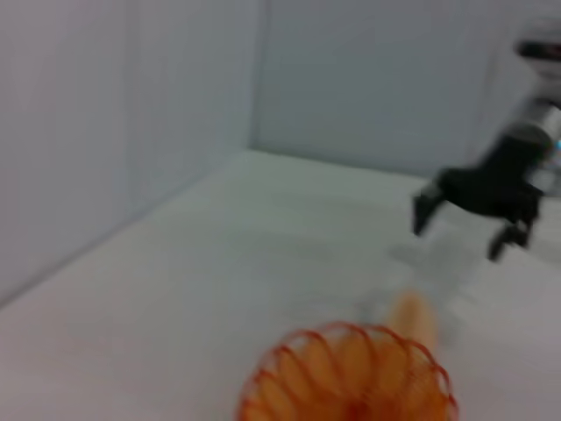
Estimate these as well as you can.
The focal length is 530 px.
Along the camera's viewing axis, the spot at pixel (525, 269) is 69.2 centimeters out.
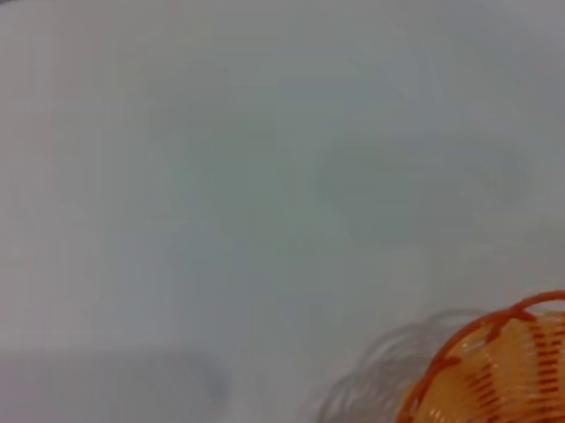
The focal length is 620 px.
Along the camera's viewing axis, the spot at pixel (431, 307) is 28.2 centimeters out.
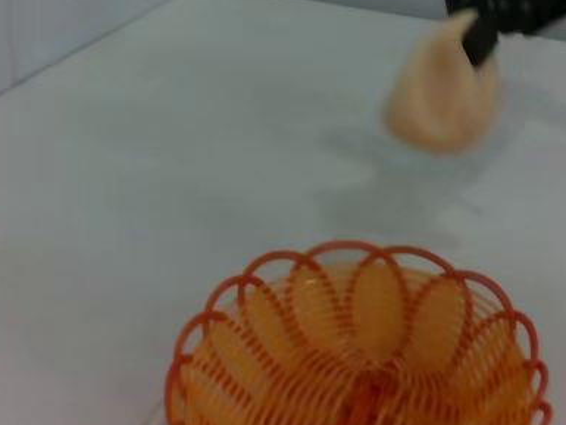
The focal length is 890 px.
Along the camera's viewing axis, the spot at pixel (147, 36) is 85.2 centimeters out.
